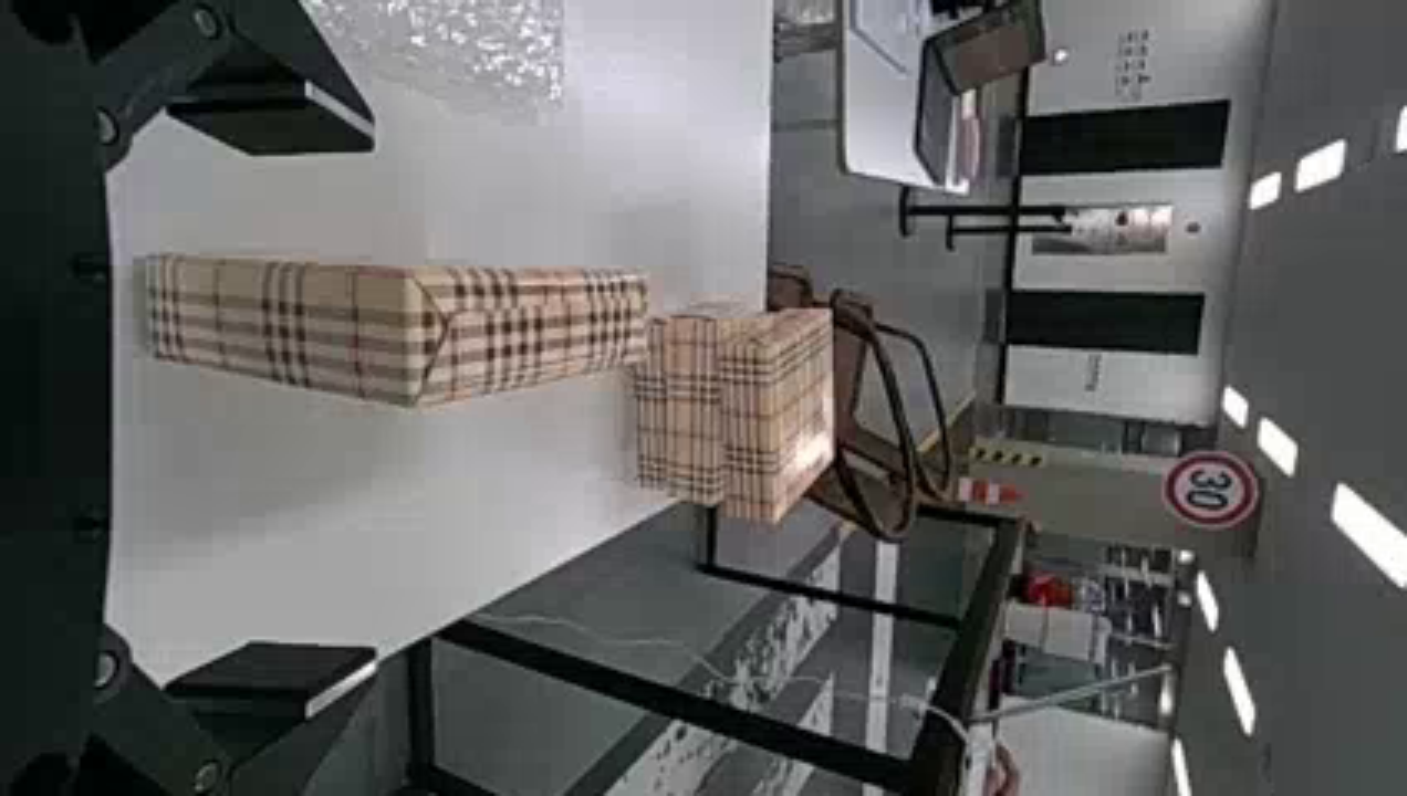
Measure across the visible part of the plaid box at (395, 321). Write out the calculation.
Actual size ≈ 2.9 cm
Endpoints: (392, 402), (397, 270)
Size in pixels = √((397 − 392)² + (402 − 270)²) = 132 px
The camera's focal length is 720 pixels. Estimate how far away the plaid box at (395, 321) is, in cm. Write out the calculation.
Distance = focal length × actual size / size in pixels = 720 × 2.9 / 132 = 15.8 cm
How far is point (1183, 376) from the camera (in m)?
8.410
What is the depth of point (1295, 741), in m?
5.084
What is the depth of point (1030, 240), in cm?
899.6
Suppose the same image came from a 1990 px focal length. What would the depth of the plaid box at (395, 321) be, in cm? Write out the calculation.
Distance = focal length × actual size / size in pixels = 1990 × 2.9 / 132 = 43.7 cm
